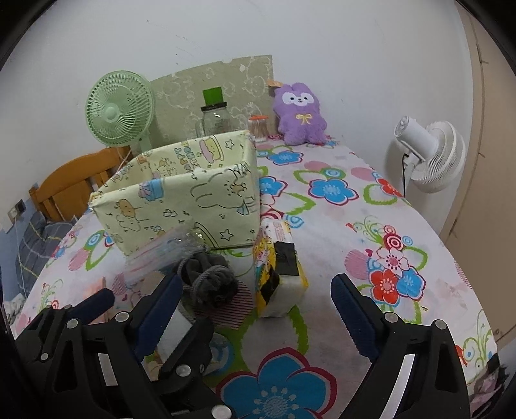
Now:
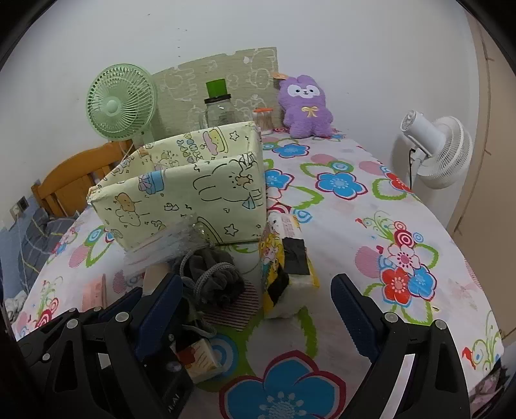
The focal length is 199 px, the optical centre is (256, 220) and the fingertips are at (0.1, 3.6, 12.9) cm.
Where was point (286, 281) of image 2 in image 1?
[277, 282]
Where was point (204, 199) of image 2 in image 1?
[201, 205]
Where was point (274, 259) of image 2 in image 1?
[266, 261]
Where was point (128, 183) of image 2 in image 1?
[129, 190]
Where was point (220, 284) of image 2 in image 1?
[215, 285]
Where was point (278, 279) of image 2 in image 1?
[269, 280]
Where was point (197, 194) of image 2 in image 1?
[194, 201]
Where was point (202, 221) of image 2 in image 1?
[199, 226]
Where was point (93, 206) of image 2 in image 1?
[94, 211]
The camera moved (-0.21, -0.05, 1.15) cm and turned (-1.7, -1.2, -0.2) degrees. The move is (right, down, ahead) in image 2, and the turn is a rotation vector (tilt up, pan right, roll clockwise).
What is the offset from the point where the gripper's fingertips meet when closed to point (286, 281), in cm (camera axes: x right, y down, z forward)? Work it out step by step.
In image 1: (277, 282)
Lens distortion: small
Without the rotation = (277, 282) rotated by (1.7, 1.2, 0.2) degrees = (281, 276)
Shift in x = 281 - 286 = -5 px, too small to triangulate
Estimated depth: about 11.7 cm
Right of the camera = (x - centre x) * depth / focal length = (286 - 256) * 11.7 / 199 = 1.8 cm
Down from the camera = (y - centre y) * depth / focal length = (281 - 220) * 11.7 / 199 = 3.6 cm
From the fingertips = (right, down, depth) - fingertips = (1.8, 3.6, 11.7) - (0.1, 3.6, 12.9) = (1.7, 0.0, -1.2) cm
Between the fingers? yes
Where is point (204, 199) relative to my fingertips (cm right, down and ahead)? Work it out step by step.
In image 1: (201, 205)
Lens distortion: small
Without the rotation = (201, 205) rotated by (1.7, 1.2, 0.2) degrees = (205, 199)
Shift in x = 205 - 204 = 1 px, too small to triangulate
Estimated depth: about 17.4 cm
Right of the camera: about -4.7 cm
Down from the camera: about -2.0 cm
From the fingertips = (right, down, depth) - fingertips = (-4.7, -2.0, 17.4) - (0.1, 3.6, 12.9) = (-4.8, -5.6, 4.5) cm
Between the fingers? no
